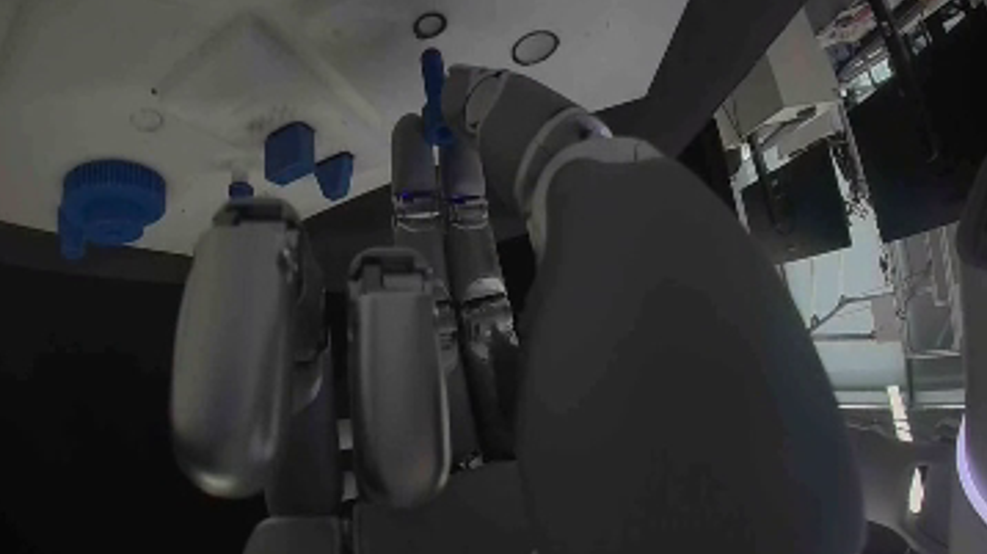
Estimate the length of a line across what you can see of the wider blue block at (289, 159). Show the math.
Actual span: about 2.1 cm
Opposite edges: (289, 125), (289, 183)
Span in the image = 183 - 125 = 58 px
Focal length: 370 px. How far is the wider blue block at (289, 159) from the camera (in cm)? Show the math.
Distance from the camera = focal length * actual span / span in the image = 370 * 2.1 / 58 = 13.4 cm
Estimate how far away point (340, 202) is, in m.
0.264
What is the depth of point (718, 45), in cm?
22.6
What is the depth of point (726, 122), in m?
1.551
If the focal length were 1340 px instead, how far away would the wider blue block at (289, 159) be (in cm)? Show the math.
Distance from the camera = focal length * actual span / span in the image = 1340 * 2.1 / 58 = 48.5 cm
